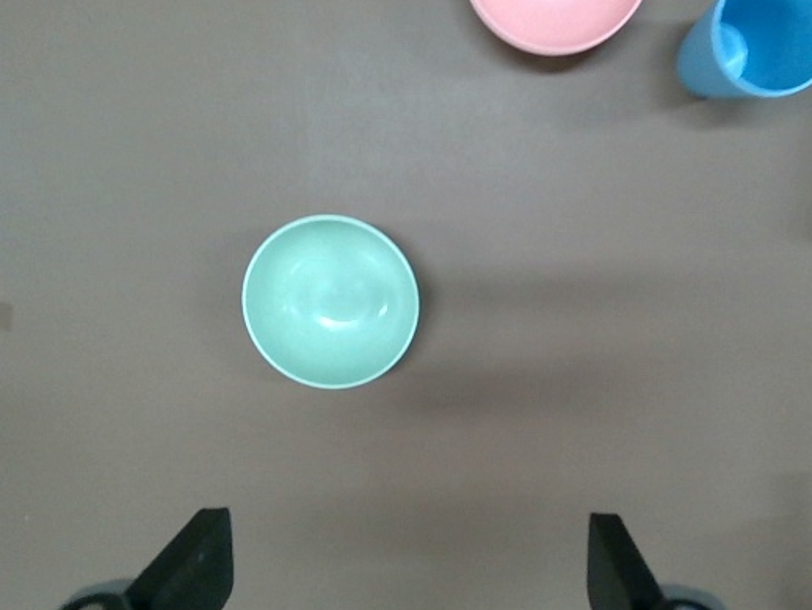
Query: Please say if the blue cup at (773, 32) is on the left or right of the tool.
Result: right
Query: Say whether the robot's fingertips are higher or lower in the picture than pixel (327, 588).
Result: higher
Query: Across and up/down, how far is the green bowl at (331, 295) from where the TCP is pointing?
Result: 0.089 m to the left, then 0.028 m up
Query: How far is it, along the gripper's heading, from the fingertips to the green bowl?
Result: 0.348 m
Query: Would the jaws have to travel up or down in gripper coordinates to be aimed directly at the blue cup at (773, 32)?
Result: up
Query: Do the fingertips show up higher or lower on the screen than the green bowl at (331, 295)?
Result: lower
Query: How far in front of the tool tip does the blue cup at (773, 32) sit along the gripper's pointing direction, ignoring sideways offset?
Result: 0.293 m
